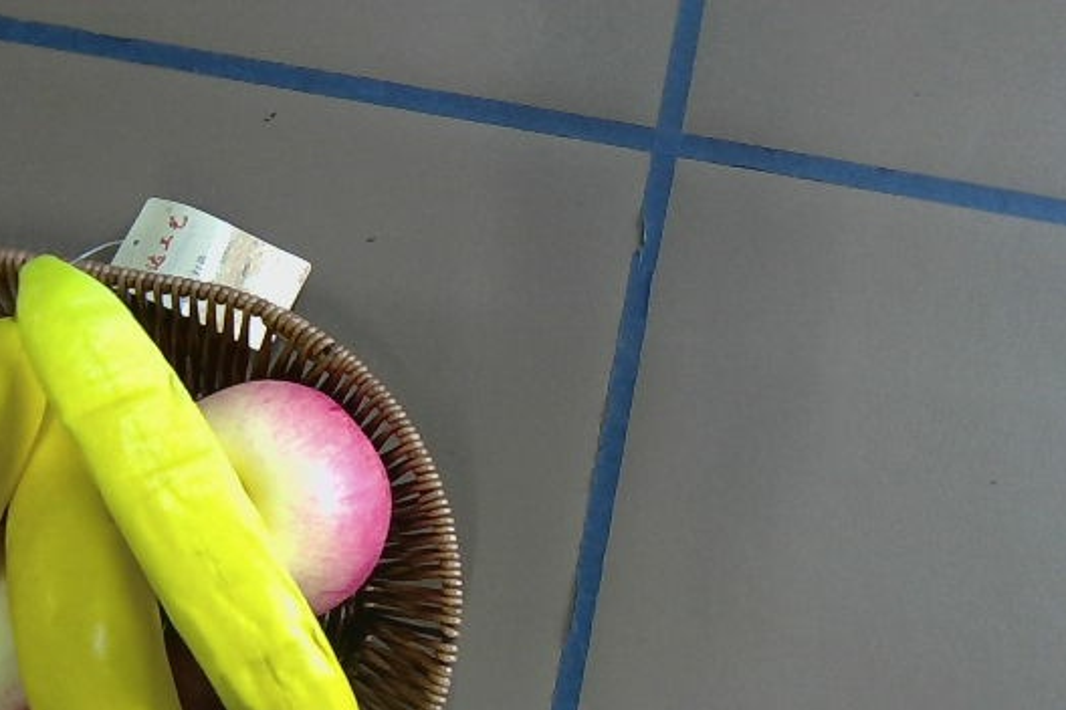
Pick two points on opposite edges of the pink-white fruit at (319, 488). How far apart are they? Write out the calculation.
Real size ≈ 7.4 cm
Endpoints: (263, 379), (365, 578)
Size in the image = √((365 − 263)² + (578 − 379)²) = 224 px
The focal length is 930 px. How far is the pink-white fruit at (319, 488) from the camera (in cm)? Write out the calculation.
Depth = focal length × real size / size in the image = 930 × 7.4 / 224 = 30.7 cm
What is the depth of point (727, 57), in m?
0.38
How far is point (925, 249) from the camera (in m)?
0.37
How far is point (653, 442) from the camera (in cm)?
36.9
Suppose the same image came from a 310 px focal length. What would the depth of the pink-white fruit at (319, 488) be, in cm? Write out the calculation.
Depth = focal length × real size / size in the image = 310 × 7.4 / 224 = 10.2 cm
